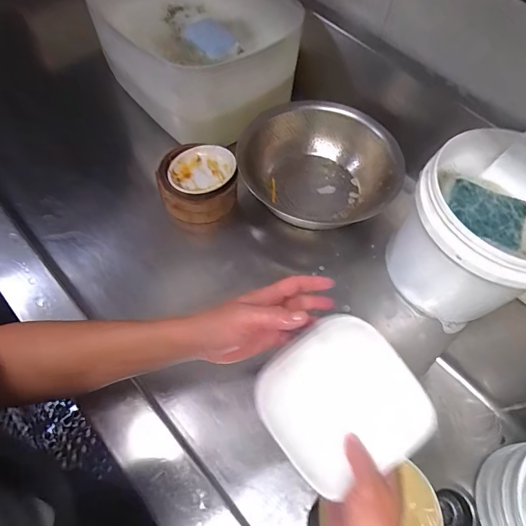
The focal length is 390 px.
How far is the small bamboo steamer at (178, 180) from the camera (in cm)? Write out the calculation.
Edge pixels: (156, 183), (237, 183)
True span ≈ 13.9 cm
Apparent span = 237 - 156 = 81 px
Distance from the camera = focal length · true span / apparent span = 390 · 13.9 / 81 = 66.9 cm
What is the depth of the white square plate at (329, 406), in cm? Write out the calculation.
Edge pixels: (291, 341), (390, 470)
True span ≈ 16.9 cm
Apparent span = √((390 - 291)² + (470 - 341)²) = 163 px
Distance from the camera = focal length · true span / apparent span = 390 · 16.9 / 163 = 40.4 cm
